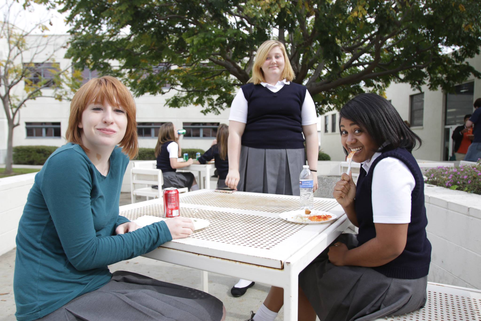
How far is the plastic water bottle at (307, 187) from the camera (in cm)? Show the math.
Edges: (306, 165), (306, 209)
Real size ≈ 23.5 cm
Size in the image = 209 − 165 = 44 px
Focal length ≈ 340 px
Distance = focal length × real size ÷ size in the image = 340 × 23.5 ÷ 44 = 181.6 cm
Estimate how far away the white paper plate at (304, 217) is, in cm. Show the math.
Edges: (279, 216), (336, 216)
Real size ≈ 27.6 cm
Size in the image = 336 − 279 = 57 px
Distance = focal length × real size ÷ size in the image = 340 × 27.6 ÷ 57 = 164.6 cm
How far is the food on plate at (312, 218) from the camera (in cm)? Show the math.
Edges: (293, 217), (331, 217)
Real size ≈ 17.4 cm
Size in the image = 331 − 293 = 38 px
Distance = focal length × real size ÷ size in the image = 340 × 17.4 ÷ 38 = 155.7 cm
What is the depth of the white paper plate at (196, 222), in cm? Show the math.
Edges: (134, 220), (209, 225)
Real size ≈ 34.7 cm
Size in the image = √((209 − 134)² + (225 − 220)²) = 75 px
Distance = focal length × real size ÷ size in the image = 340 × 34.7 ÷ 75 = 157.3 cm
